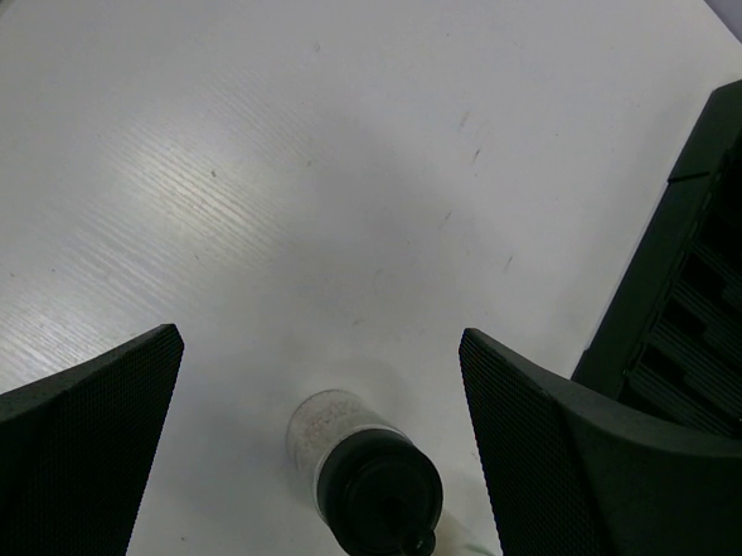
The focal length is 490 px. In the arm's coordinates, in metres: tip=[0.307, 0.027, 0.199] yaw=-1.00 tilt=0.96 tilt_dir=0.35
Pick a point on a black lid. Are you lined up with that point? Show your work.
Black lid: at (379, 488)
Going straight down, the gripper lands at: (248, 313)
Gap right in the picture ≈ 0.052 m
Gap up in the picture ≈ -0.081 m
Picture right, in the arm's axes = (cos(yaw), sin(yaw)) = (cos(-1.00), sin(-1.00)) = (0.540, -0.841)
Picture up, in the arm's axes = (-sin(yaw), cos(yaw)) = (0.841, 0.540)
Move = gap right · picture right + gap up · picture up = 0.052 · (0.540, -0.841) + (-0.081) · (0.841, 0.540) = (-0.040, -0.087) m
New position = tip + move = (0.307, 0.027) + (-0.040, -0.087) = (0.267, -0.060) m
Length of the move = √((-0.040)² + (-0.087)²) = 0.096 m
Lined up (within 0.02 m)? 0.096 ≥ 0.02, so no
